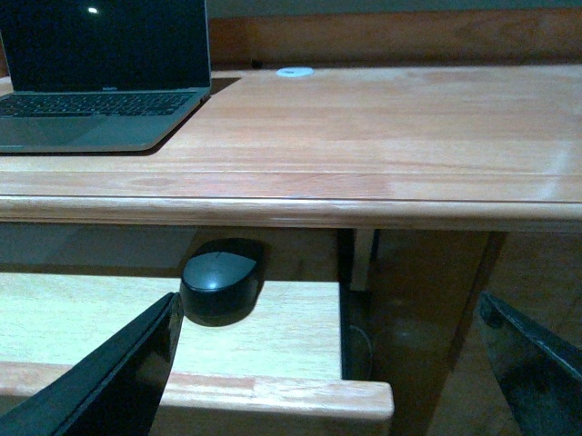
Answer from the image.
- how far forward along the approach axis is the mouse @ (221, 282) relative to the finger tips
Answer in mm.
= 130
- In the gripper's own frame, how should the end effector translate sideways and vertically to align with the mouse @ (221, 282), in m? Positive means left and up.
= [0.059, -0.099]
